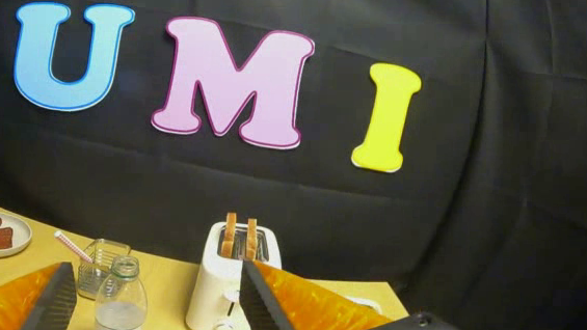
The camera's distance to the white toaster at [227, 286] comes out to 440 millimeters.
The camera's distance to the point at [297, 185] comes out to 806 millimeters.
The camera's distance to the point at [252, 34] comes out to 718 millimeters.
